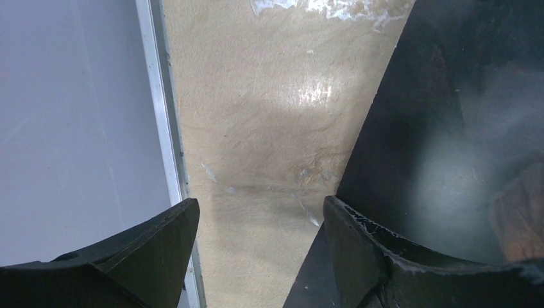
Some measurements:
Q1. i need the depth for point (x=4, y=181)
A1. 0.127 meters

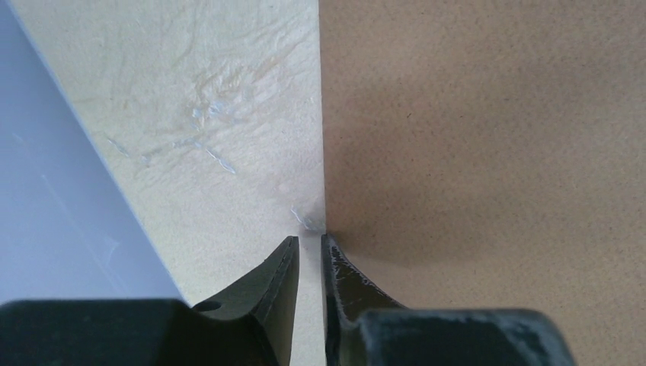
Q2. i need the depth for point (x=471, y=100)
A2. 0.109 meters

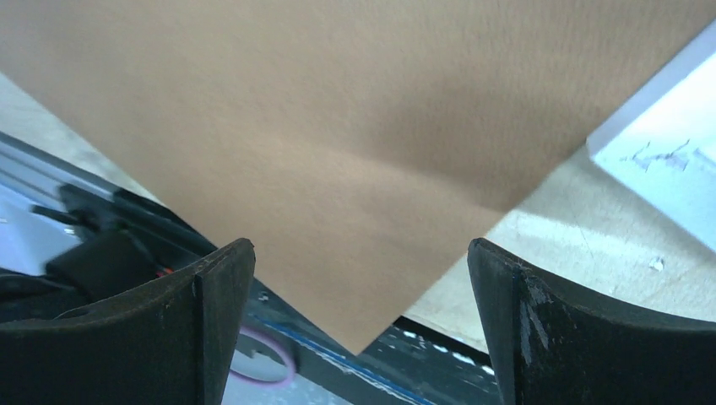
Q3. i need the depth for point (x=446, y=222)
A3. 0.184 meters

